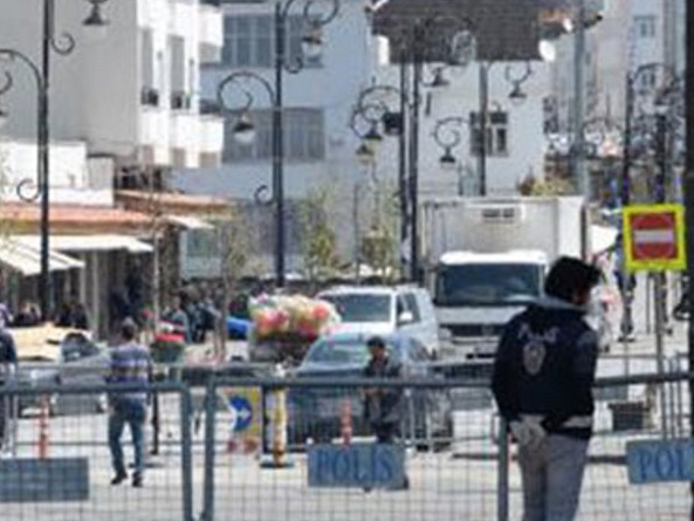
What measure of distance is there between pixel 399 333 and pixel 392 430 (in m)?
31.1

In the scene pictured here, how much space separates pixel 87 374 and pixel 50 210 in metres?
36.0

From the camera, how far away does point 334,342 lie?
4974 cm

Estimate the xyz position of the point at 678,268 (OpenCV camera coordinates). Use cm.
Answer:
(364, 9, 4838)

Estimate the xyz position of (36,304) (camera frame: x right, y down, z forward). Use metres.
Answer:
(-5.21, 0.75, 73.63)

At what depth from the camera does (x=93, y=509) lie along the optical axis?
22.4 m

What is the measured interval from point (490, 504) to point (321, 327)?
36688mm

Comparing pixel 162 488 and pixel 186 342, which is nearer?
pixel 162 488

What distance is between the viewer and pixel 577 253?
70206 millimetres

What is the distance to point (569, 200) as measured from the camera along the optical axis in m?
70.1

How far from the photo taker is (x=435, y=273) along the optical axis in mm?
66260

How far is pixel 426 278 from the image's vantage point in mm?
73763

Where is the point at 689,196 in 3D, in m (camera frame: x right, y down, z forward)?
(1.66, -0.31, 21.36)

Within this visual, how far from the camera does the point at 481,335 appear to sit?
63.8 meters

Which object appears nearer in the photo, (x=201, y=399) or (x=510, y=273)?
(x=201, y=399)

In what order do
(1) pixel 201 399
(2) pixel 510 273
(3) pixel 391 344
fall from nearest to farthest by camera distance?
(1) pixel 201 399 < (3) pixel 391 344 < (2) pixel 510 273

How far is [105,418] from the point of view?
24428 mm

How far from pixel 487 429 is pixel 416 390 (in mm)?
423

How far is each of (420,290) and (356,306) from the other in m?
2.83

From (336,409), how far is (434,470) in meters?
0.61

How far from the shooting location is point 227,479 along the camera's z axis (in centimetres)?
2301

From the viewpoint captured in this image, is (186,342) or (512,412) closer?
(512,412)

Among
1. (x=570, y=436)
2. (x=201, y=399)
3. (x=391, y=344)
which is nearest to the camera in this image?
(x=570, y=436)
